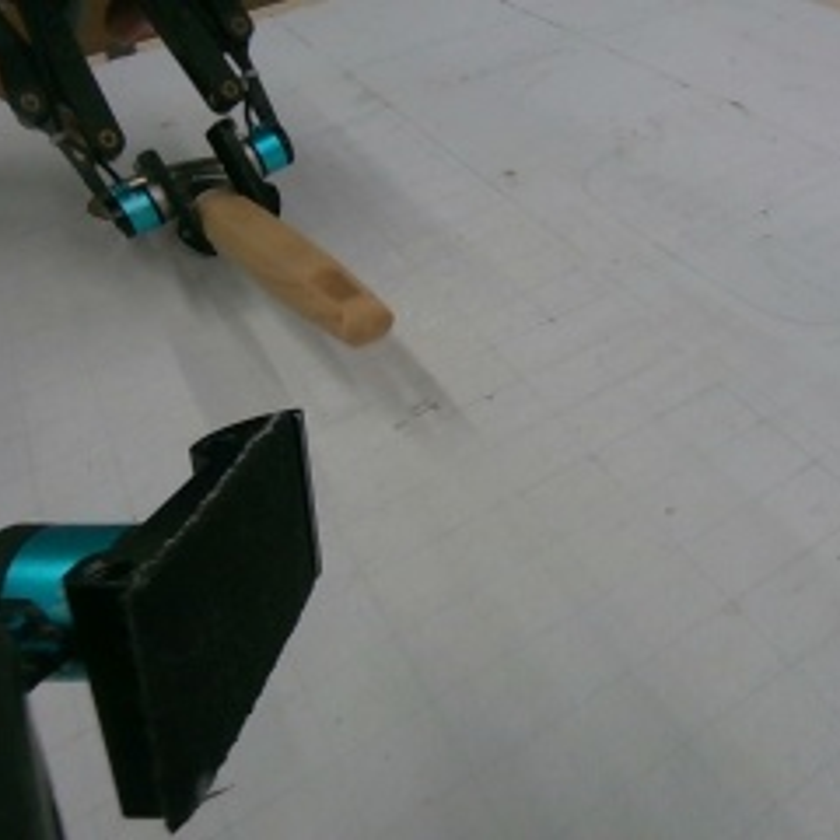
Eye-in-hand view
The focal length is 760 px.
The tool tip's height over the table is 7.9 cm.
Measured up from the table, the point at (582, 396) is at 0.0 cm.
